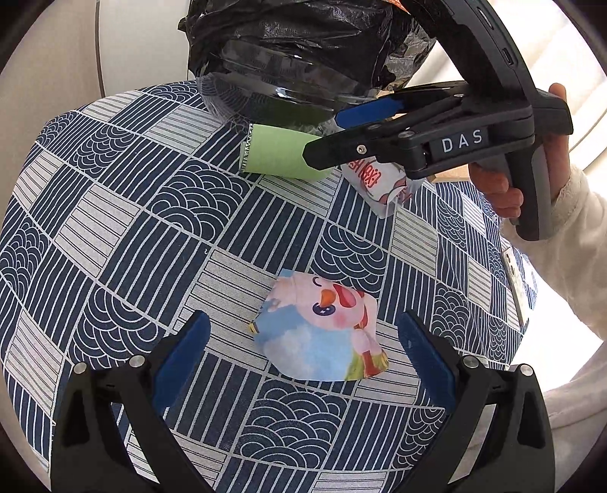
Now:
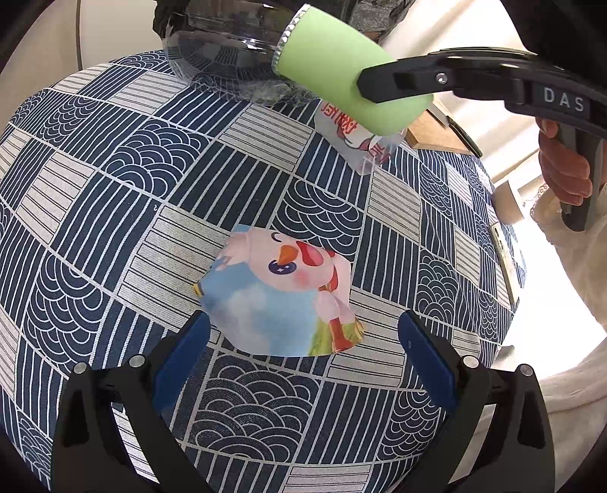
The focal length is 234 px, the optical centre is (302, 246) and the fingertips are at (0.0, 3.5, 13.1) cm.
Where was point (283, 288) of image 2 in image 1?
[325, 327]
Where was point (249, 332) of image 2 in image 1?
[297, 362]
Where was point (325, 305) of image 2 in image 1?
[358, 340]
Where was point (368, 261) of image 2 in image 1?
[391, 296]
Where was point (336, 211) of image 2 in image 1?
[364, 252]
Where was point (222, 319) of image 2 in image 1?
[271, 351]
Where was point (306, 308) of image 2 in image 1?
[344, 343]
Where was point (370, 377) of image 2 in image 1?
[390, 396]
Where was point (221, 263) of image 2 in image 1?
[271, 305]
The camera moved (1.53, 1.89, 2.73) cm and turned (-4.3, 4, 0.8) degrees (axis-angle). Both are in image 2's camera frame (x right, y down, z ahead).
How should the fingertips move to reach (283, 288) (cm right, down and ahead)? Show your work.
Same point in image 1: (325, 327)
Lens distortion: small
Without the rotation = (325, 327) rotated by (4.3, -4, -0.8) degrees = (309, 307)
Disparity in x = 309 - 283 = 26 px
Pixels from centre = 309 - 302 = 7 px
Depth = (focal length × move right - pixels from centre × move ahead) / disparity = (234 × 1.53 - 7 × 2.73) / 26 = (358.02 - 19.11) / 26 = 338.91 / 26 = 13.0 cm
Right of the camera = (x - centre x) × depth / focal length = (283 - 302) × 13.0 / 234 = -1.1 cm
Down from the camera = (y - centre y) × depth / focal length = (288 - 246) × 13.0 / 234 = 2.3 cm
Offset = (right, down, depth) - fingertips = (-1.1, 2.3, 13.0) - (0.0, 3.5, 13.1) = (-1.1, -1.2, -0.1) cm
Between the fingers? maybe
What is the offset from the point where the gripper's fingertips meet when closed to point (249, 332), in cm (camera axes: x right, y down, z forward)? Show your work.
Same point in image 1: (297, 362)
Lens distortion: too large to triangulate
Estimated depth ≈ 11.1 cm
Right of the camera ≈ -2.7 cm
Down from the camera ≈ 4.4 cm
Offset = (right, down, depth) - fingertips = (-2.7, 4.4, 11.1) - (0.0, 3.5, 13.1) = (-2.7, 0.9, -2.0) cm
Between the fingers? maybe
